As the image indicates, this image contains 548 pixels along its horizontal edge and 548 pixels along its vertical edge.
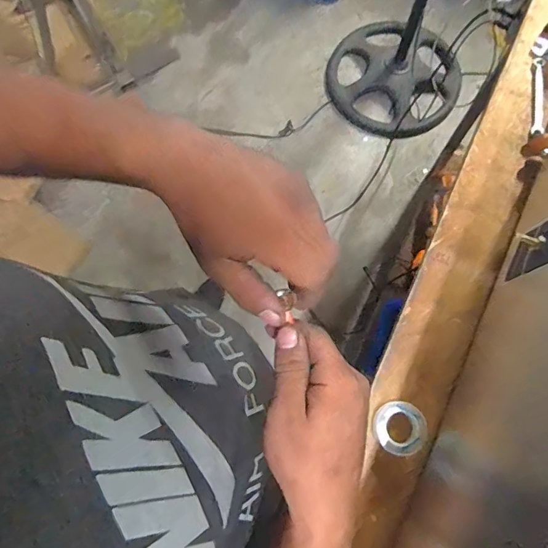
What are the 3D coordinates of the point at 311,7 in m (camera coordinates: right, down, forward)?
(0.147, -1.034, 1.680)

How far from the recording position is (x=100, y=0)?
5.815 ft

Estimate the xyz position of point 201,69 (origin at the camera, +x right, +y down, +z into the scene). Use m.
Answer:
(-0.286, -0.800, 1.700)

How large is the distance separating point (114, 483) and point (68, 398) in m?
0.05

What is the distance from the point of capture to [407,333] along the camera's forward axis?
0.58m

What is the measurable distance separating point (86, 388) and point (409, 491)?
0.44 meters

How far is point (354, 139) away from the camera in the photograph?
1567 mm

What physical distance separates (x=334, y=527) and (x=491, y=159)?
57.6 cm

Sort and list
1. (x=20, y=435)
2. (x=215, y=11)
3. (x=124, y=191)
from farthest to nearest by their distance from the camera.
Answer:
(x=215, y=11) > (x=124, y=191) > (x=20, y=435)

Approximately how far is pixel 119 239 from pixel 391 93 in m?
1.11

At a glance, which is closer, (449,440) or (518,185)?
(449,440)

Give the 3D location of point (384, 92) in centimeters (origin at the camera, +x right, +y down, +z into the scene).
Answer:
(40.2, -66.0, 157.9)

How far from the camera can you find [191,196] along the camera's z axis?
10.47 inches

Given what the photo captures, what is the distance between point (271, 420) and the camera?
0.27m

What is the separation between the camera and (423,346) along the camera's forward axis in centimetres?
58.3

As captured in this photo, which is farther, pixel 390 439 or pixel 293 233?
pixel 390 439

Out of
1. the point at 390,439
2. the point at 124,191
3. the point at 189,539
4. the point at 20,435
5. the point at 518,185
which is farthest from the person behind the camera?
the point at 124,191

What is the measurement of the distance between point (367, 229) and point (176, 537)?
4.436ft

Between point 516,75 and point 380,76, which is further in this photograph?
point 380,76

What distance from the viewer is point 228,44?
172.8cm

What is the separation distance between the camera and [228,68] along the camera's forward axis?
5.599 ft

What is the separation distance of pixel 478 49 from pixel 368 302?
1002mm

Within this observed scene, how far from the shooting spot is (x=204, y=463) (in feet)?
0.88
